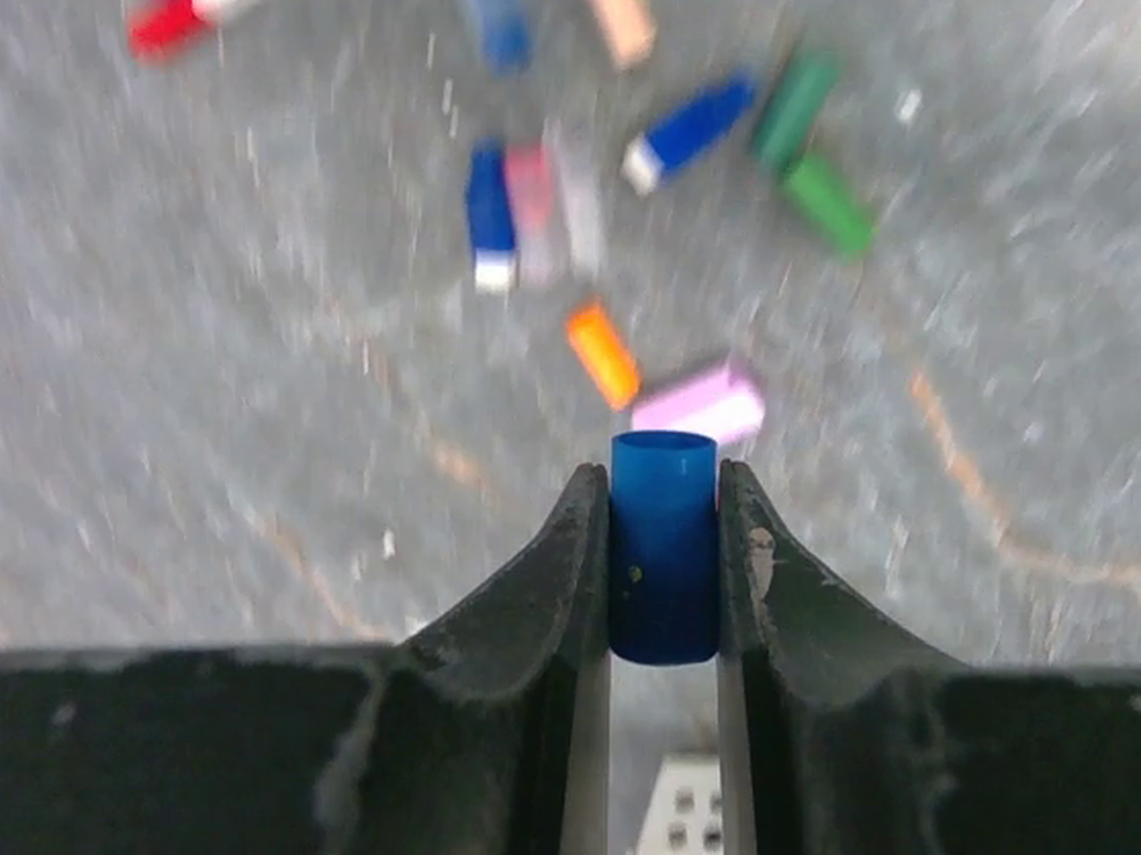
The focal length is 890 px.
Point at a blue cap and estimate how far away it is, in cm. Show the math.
Pixel: (663, 608)
Edges: (663, 432), (663, 663)
Span in the image = 663 - 432 = 231 px
Actual span ≈ 3.2 cm
Depth = focal length * actual span / span in the image = 890 * 3.2 / 231 = 12.3 cm
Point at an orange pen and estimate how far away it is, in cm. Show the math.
Pixel: (598, 344)
Edges: (576, 311), (630, 397)
Span in the image = sqrt((630 - 576)^2 + (397 - 311)^2) = 102 px
Actual span ≈ 3.4 cm
Depth = focal length * actual span / span in the image = 890 * 3.4 / 102 = 29.7 cm
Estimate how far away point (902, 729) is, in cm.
3.4
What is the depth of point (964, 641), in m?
0.318
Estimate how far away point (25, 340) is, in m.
0.341
